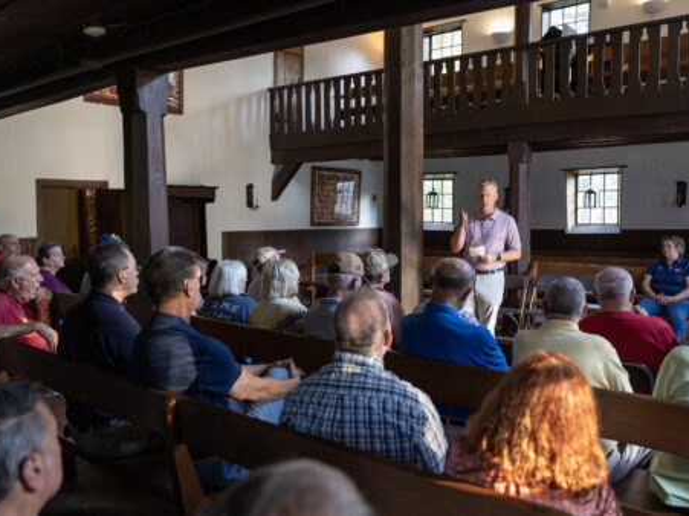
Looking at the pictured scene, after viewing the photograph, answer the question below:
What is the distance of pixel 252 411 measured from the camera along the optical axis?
8.57 ft

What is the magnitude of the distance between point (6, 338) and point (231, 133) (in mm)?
8774

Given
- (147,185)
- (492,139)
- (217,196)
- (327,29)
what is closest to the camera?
(327,29)

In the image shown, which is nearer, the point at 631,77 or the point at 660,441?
the point at 660,441

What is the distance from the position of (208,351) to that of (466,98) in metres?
8.08

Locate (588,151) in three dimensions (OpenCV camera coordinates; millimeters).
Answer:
(4539, -1972, 11955)

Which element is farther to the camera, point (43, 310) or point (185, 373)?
point (43, 310)

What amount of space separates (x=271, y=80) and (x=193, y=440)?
1083cm

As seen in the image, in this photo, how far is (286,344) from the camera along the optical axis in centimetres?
332

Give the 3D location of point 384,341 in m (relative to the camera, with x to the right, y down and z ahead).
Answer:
(0.12, 0.26, 1.99)

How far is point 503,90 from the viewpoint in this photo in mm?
9082

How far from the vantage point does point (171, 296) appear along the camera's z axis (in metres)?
2.44

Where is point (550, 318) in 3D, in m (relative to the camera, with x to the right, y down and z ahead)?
(0.87, 0.25, 2.72)

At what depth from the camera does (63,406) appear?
136 inches

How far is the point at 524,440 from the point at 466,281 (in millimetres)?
1560

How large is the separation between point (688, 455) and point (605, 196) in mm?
10896

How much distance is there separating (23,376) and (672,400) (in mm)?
2852

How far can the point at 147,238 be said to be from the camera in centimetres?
463

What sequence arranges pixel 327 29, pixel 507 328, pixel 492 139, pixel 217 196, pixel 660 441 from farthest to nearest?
pixel 217 196 → pixel 492 139 → pixel 507 328 → pixel 327 29 → pixel 660 441

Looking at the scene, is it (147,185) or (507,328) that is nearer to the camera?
(147,185)

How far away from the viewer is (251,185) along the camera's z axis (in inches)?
474

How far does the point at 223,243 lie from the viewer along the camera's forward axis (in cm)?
1164

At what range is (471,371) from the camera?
8.40ft
